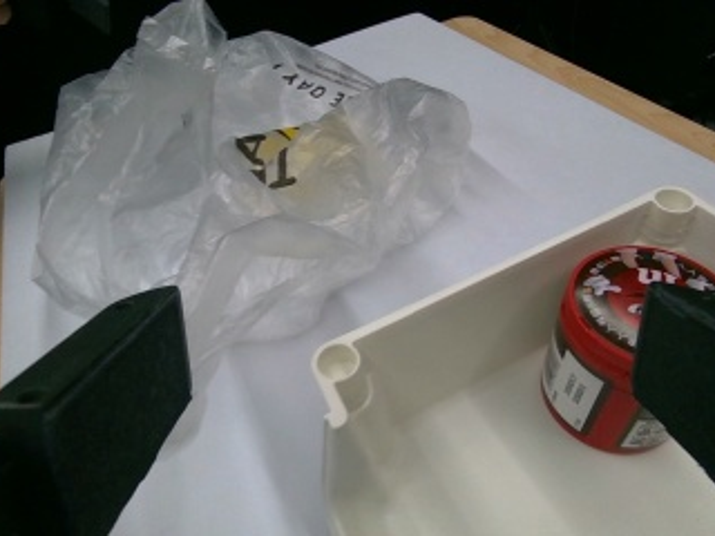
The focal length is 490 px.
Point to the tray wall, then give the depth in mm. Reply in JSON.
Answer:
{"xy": [432, 324], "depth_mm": 209}

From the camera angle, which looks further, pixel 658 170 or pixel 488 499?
pixel 658 170

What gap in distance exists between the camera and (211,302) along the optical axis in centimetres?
25.7

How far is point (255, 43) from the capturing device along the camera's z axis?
0.453m

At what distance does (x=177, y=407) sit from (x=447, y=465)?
180mm

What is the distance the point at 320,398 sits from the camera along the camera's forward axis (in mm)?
268

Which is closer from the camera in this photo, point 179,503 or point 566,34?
point 179,503

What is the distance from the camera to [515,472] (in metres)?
0.226

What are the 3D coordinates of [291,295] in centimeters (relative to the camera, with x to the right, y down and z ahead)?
(-3.7, 1.6, 27.8)

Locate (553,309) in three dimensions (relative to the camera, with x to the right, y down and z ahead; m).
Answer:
(0.100, 0.021, 0.247)

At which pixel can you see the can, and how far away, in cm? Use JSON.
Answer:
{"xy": [611, 345], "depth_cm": 18.4}

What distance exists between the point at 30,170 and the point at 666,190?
526mm

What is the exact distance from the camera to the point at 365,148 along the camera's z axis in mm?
293

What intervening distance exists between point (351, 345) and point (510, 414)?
4.15 inches

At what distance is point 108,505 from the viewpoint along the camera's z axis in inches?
2.60

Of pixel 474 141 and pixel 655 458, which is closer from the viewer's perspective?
pixel 655 458

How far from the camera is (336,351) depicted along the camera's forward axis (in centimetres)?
19.3

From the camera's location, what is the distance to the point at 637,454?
0.737 ft

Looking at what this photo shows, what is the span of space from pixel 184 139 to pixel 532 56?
40.8 centimetres
